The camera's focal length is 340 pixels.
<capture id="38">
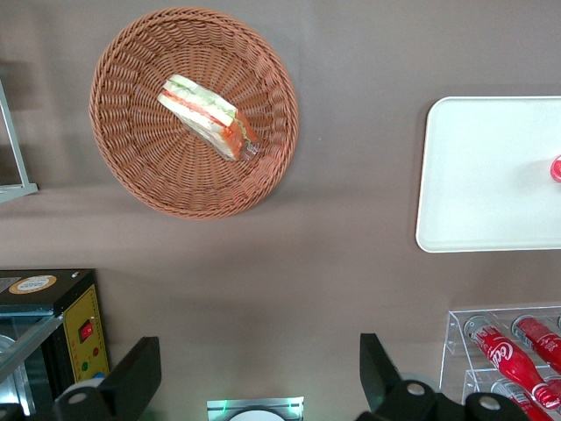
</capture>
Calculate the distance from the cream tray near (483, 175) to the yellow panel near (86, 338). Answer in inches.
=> 28.6
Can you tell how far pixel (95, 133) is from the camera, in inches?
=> 19.2
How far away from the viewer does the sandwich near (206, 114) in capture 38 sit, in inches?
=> 17.1
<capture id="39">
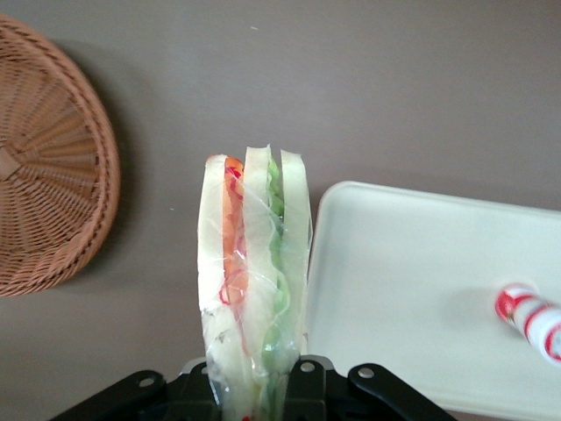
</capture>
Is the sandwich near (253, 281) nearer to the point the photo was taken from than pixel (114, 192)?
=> Yes.
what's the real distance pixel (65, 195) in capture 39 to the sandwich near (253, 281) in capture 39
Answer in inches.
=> 14.0
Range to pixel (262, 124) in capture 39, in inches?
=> 15.0
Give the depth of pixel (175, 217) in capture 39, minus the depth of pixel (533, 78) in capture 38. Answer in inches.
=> -5.3
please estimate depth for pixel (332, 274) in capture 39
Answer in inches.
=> 16.1
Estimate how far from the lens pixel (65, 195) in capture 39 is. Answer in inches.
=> 15.5
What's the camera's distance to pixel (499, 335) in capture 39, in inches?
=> 16.5
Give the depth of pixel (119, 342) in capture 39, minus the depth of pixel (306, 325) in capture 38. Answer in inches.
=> -8.2
